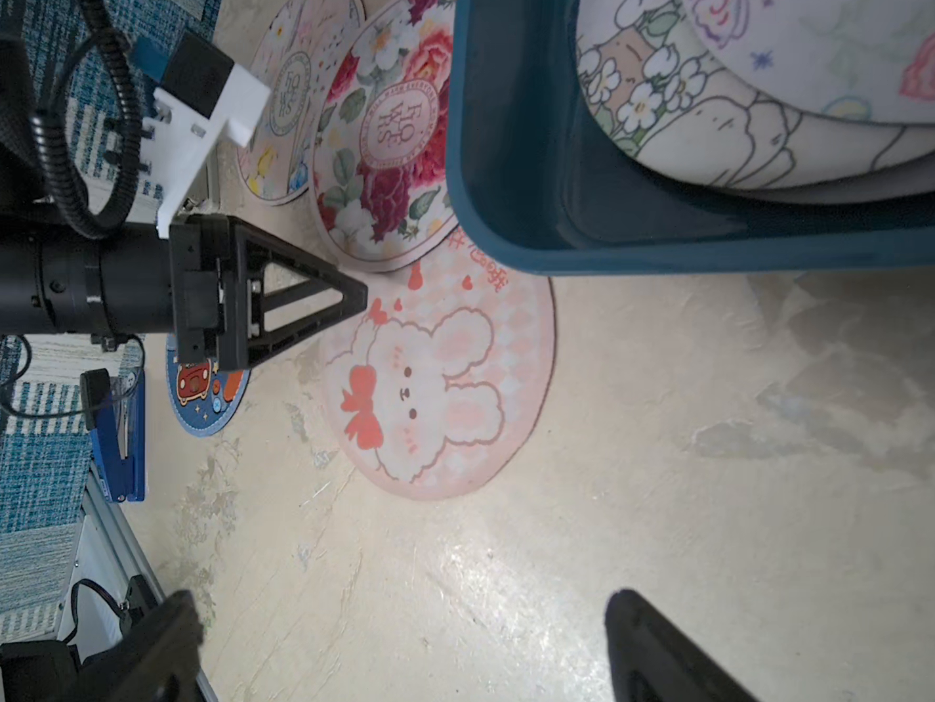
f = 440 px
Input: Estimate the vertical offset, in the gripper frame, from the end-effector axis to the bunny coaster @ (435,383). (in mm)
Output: 39 mm down
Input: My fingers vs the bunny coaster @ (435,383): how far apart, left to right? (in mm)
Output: 18 mm to the right
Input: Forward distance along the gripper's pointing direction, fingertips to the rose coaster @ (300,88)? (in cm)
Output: 37.6 cm
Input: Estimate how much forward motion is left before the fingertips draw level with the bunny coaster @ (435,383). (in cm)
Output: 17.7 cm
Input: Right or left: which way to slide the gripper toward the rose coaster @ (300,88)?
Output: left
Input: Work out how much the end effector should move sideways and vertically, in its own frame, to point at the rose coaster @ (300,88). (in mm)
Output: 92 mm to the left / 120 mm up
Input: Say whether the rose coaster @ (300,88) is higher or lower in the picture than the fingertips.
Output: higher
